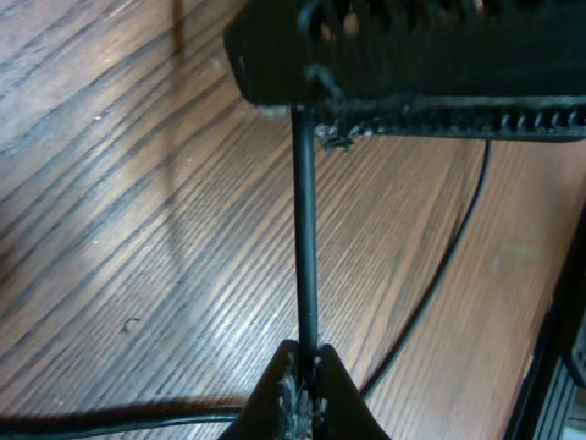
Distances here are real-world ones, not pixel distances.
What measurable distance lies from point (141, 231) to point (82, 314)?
3.1 cm

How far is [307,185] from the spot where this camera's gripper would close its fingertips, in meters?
0.045

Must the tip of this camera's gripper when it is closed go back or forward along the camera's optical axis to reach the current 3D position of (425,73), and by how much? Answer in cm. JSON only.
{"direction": "back", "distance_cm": 3.6}

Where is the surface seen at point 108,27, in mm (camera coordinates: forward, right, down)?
(126, -57, -60)

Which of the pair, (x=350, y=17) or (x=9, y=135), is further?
(x=9, y=135)

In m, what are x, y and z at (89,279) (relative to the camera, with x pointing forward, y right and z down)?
(0.125, -0.063, 0.018)

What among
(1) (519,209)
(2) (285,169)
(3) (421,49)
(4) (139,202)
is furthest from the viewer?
(1) (519,209)

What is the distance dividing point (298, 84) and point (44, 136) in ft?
0.284

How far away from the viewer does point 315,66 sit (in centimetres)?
6.7

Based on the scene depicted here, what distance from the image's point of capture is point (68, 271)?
0.122 metres

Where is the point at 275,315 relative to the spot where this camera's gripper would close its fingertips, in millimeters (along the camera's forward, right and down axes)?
(72, -11, 6)

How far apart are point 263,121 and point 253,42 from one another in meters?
0.089

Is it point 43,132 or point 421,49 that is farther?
point 43,132

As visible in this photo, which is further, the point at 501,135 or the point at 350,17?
the point at 501,135

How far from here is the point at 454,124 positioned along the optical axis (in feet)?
0.325

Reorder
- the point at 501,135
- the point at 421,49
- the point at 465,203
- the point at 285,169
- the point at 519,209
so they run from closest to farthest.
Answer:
1. the point at 421,49
2. the point at 501,135
3. the point at 285,169
4. the point at 465,203
5. the point at 519,209

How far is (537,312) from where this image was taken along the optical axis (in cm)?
32.7

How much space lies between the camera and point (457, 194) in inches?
9.69

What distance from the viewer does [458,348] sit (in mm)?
253

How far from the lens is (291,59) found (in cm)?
6.9

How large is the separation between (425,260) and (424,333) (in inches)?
1.70

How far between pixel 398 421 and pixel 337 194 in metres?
0.135

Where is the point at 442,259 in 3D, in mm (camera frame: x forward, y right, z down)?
(238, 92, 24)

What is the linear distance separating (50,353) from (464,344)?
0.772 ft

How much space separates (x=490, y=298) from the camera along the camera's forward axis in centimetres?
27.6

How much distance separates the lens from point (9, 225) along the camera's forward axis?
0.371 ft

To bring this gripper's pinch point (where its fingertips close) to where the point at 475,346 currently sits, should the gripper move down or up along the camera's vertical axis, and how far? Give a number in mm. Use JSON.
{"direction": "down", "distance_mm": 53}
